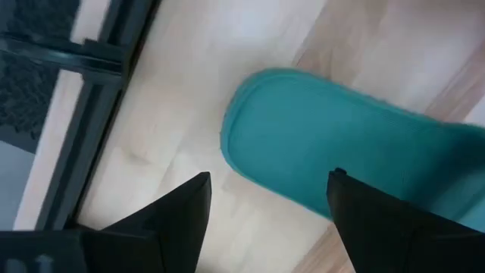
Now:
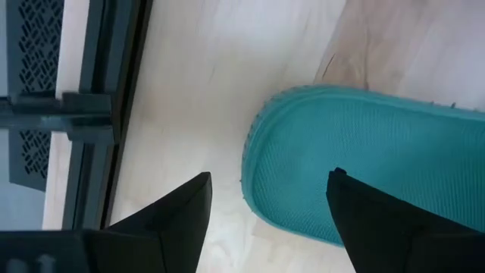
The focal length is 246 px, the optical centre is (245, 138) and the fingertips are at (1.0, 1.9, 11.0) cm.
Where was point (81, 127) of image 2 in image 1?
[95, 69]
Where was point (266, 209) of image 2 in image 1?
[236, 160]
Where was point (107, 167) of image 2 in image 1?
[108, 111]
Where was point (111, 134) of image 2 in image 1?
[119, 80]
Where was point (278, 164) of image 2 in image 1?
[252, 125]
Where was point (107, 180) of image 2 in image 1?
[105, 124]
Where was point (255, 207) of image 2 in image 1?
[229, 157]
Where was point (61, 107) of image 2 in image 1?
[80, 50]
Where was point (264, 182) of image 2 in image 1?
[238, 138]
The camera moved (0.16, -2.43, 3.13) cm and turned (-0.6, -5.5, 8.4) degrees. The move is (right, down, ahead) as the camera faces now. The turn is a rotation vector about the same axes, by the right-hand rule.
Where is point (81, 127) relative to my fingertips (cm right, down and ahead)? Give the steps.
Same point in image 1: (95, 69)
Lens distortion: small
Without the rotation = (95, 69) rotated by (0.6, 5.5, -8.4) degrees = (117, 90)
Disparity in y = 90 - 127 = -37 px
Pixels from centre = 90 - 138 = -48 px
Depth = (focal length * move down - pixels from centre * move ahead) / disparity = (246 * (-2.43) - (-48) * 3.13) / (-37) = (-597.78 - (-150.24)) / (-37) = -447.54 / (-37) = 12.1 cm
Right of the camera = (x - centre x) * depth / focal length = (81 - 245) * 12.1 / 246 = -8.1 cm
Down from the camera = (y - centre y) * depth / focal length = (127 - 138) * 12.1 / 246 = -0.5 cm
From the fingertips = (right, down, depth) - fingertips = (-8.1, -0.5, 12.1) - (1.0, 1.9, 11.0) = (-9.1, -2.4, 1.1) cm
Would closing now pinch that exact spot? no
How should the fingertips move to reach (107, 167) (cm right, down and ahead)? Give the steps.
Same point in image 1: (108, 111)
Lens distortion: small
Without the rotation = (108, 111) rotated by (0.6, 5.5, -8.4) degrees = (135, 127)
Disparity in y = 127 - 167 = -40 px
Pixels from centre = 127 - 138 = -11 px
Depth = (focal length * move down - pixels from centre * move ahead) / disparity = (246 * (-2.43) - (-11) * 3.13) / (-40) = (-597.78 - (-34.43)) / (-40) = -563.35 / (-40) = 14.1 cm
Right of the camera = (x - centre x) * depth / focal length = (107 - 245) * 14.1 / 246 = -7.9 cm
Down from the camera = (y - centre y) * depth / focal length = (167 - 138) * 14.1 / 246 = 1.7 cm
From the fingertips = (right, down, depth) - fingertips = (-7.9, 1.7, 14.1) - (1.0, 1.9, 11.0) = (-8.9, -0.2, 3.1) cm
Would closing now pinch that exact spot? no
